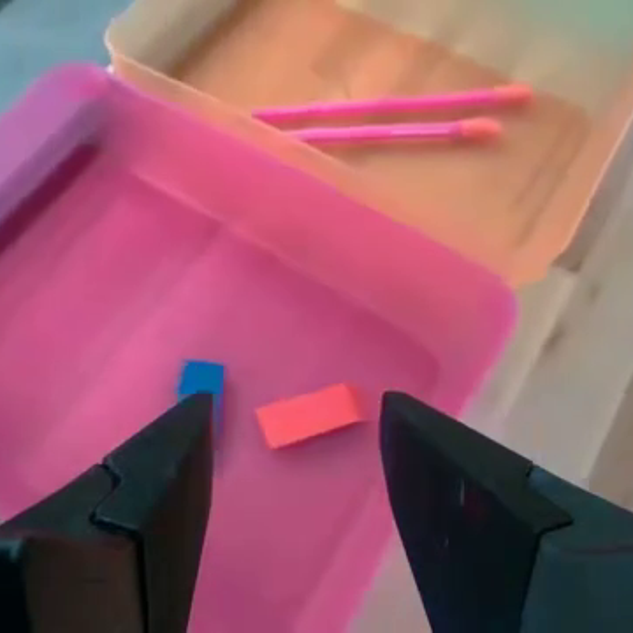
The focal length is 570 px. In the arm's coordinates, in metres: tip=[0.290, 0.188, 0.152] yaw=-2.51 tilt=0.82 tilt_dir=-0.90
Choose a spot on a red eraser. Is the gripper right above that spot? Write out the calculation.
Red eraser: pixel (305, 415)
Spot straight below the gripper: (295, 529)
Gap right in the picture ~ 0.007 m
Gap up in the picture ~ 0.050 m
Picture right, in the arm's axes = (cos(yaw), sin(yaw)) = (cos(-2.51), sin(-2.51)) = (-0.807, -0.590)
Picture up, in the arm's axes = (-sin(yaw), cos(yaw)) = (0.590, -0.807)
Move = gap right * picture right + gap up * picture up = 0.007 * (-0.807, -0.590) + 0.050 * (0.590, -0.807) = (0.024, -0.044) m
New position = tip + move = (0.290, 0.188) + (0.024, -0.044) = (0.314, 0.144) m
Distance to move = sqrt(0.024**2 + (-0.044)**2) = 0.050 m
Lined up (within 0.02 m)? 0.050 >= 0.02, so no
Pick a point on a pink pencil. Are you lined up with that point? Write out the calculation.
Pink pencil: pixel (503, 95)
Spot straight below the gripper: (295, 529)
Gap right in the picture ~ 0.140 m
Gap up in the picture ~ 0.253 m
Picture right, in the arm's axes = (cos(yaw), sin(yaw)) = (cos(-2.51), sin(-2.51)) = (-0.807, -0.590)
Picture up, in the arm's axes = (-sin(yaw), cos(yaw)) = (0.590, -0.807)
Move = gap right * picture right + gap up * picture up = 0.140 * (-0.807, -0.590) + 0.253 * (0.590, -0.807) = (0.036, -0.287) m
New position = tip + move = (0.290, 0.188) + (0.036, -0.287) = (0.326, -0.099) m
Distance to move = sqrt(0.036**2 + (-0.287)**2) = 0.289 m
Lined up (within 0.02 m)? 0.289 >= 0.02, so no
